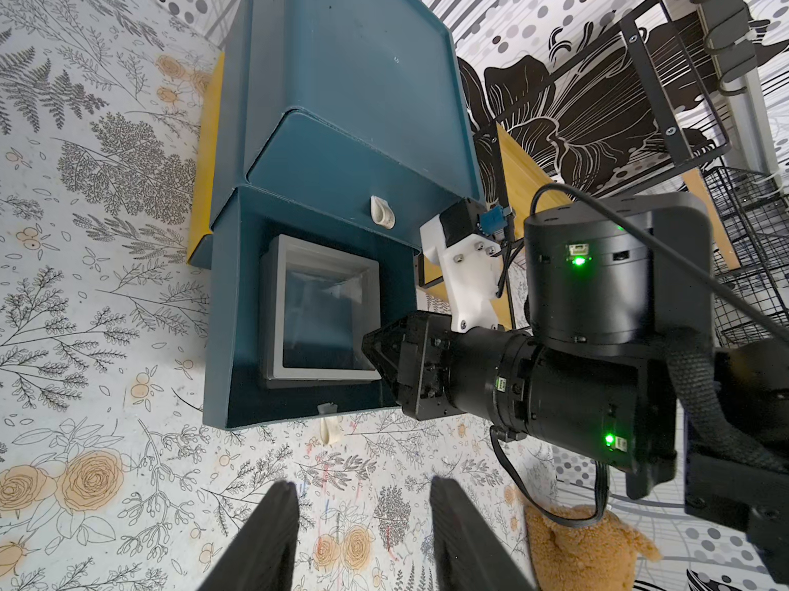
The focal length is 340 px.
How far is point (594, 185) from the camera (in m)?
0.681
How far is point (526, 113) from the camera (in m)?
0.558
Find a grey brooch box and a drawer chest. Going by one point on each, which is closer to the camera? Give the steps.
Grey brooch box: at (272, 309), depth ≈ 28.1 cm
Drawer chest: at (341, 98), depth ≈ 21.6 cm
Comparison: 21.6 < 28.1
Closer to the camera: drawer chest
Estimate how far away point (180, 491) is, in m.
0.291
